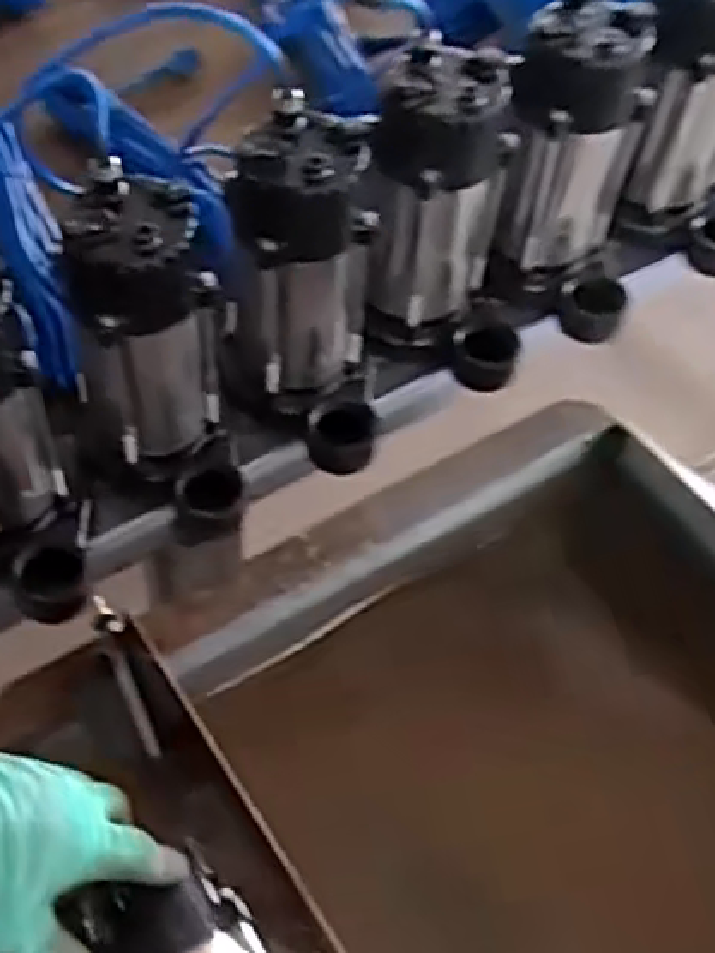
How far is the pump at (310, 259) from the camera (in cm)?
79.1
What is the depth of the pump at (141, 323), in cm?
77.4
